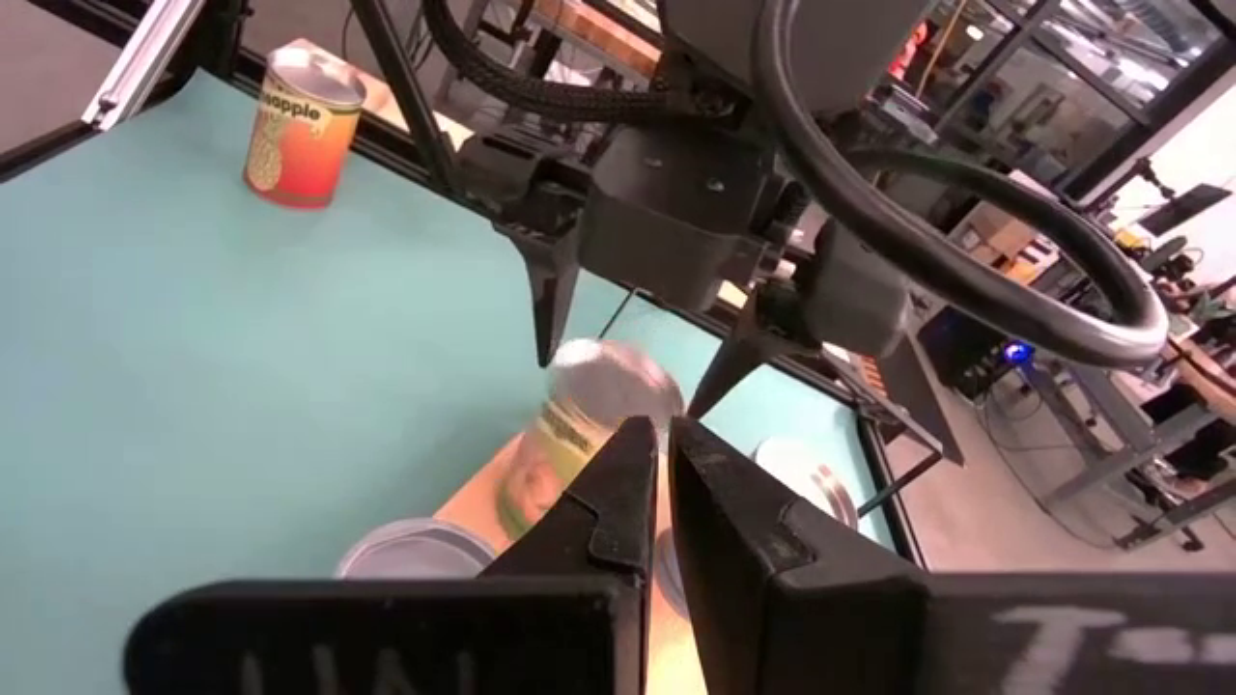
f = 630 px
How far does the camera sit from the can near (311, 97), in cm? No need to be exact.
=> 44 centimeters
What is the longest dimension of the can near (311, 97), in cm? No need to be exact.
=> 11 centimeters
